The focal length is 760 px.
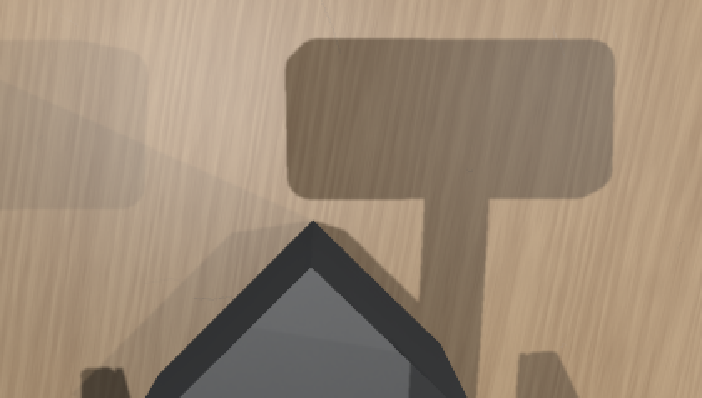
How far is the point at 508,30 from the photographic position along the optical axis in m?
0.17

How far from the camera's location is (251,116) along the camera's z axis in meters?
0.17

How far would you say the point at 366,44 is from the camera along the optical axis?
0.568ft

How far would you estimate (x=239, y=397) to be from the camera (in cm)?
13.1

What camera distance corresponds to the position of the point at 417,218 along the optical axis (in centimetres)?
17.9

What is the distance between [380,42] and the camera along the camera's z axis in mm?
173
